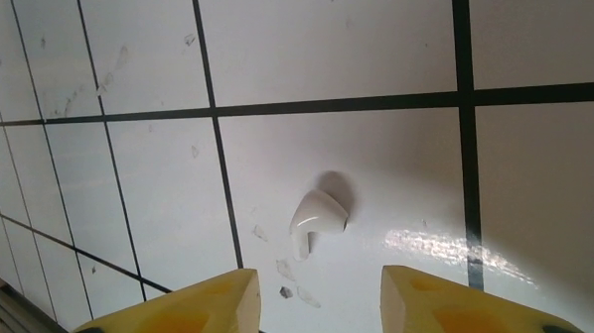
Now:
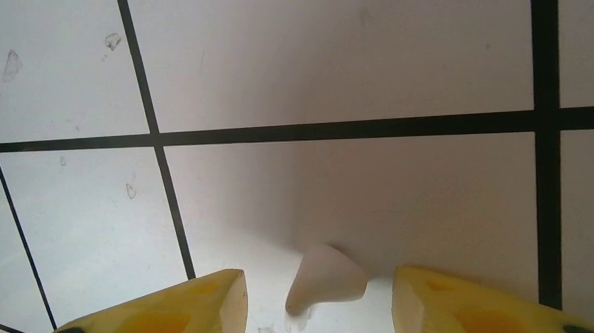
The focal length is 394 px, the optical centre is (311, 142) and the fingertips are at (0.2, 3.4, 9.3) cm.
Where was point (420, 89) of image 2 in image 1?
[384, 76]
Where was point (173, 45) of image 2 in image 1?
[227, 43]
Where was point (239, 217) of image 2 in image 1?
[265, 171]
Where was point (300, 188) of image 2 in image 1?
[305, 149]
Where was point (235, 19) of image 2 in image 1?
[268, 26]
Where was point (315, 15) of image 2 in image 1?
[317, 23]
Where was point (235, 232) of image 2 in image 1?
[262, 183]
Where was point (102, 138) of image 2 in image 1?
[178, 111]
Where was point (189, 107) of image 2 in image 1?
[235, 88]
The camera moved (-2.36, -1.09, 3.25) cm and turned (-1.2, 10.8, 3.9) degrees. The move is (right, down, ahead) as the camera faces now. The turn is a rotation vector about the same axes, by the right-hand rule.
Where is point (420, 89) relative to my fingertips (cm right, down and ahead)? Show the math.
In image 1: (384, 76)
Lens distortion: small
Corrected for the turn = (384, 76) rotated by (1.2, -10.8, -3.9) degrees = (304, 66)
Disparity in x = 304 - 420 = -116 px
Pixels from centre = 304 - 311 = -7 px
Depth = (focal length · move right - pixels from centre · move ahead) / disparity = (394 · (-2.36) - (-7) · 3.25) / (-116) = (-929.84 - (-22.75)) / (-116) = -907.09 / (-116) = 7.8 cm
Right of the camera = (x - centre x) · depth / focal length = (420 - 311) · 7.8 / 394 = 2.2 cm
Down from the camera = (y - centre y) · depth / focal length = (89 - 142) · 7.8 / 394 = -1.0 cm
Offset = (right, down, depth) - fingertips = (2.2, -1.0, 7.8) - (0.2, 3.4, 9.3) = (2.0, -4.4, -1.5) cm
Between the fingers? no
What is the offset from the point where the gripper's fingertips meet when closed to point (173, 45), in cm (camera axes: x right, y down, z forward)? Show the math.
In image 1: (227, 43)
Lens distortion: small
Corrected for the turn = (227, 43) rotated by (1.2, -10.8, -3.9) degrees = (137, 37)
Disparity in x = 137 - 173 = -36 px
Pixels from centre = 137 - 311 = -174 px
Depth = (focal length · move right - pixels from centre · move ahead) / disparity = (394 · (-2.36) - (-174) · 3.25) / (-36) = (-929.84 - (-565.5)) / (-36) = -364.34 / (-36) = 10.1 cm
Right of the camera = (x - centre x) · depth / focal length = (173 - 311) · 10.1 / 394 = -3.5 cm
Down from the camera = (y - centre y) · depth / focal length = (45 - 142) · 10.1 / 394 = -2.5 cm
Offset = (right, down, depth) - fingertips = (-3.5, -2.5, 10.1) - (0.2, 3.4, 9.3) = (-3.7, -5.9, 0.8) cm
Between the fingers? no
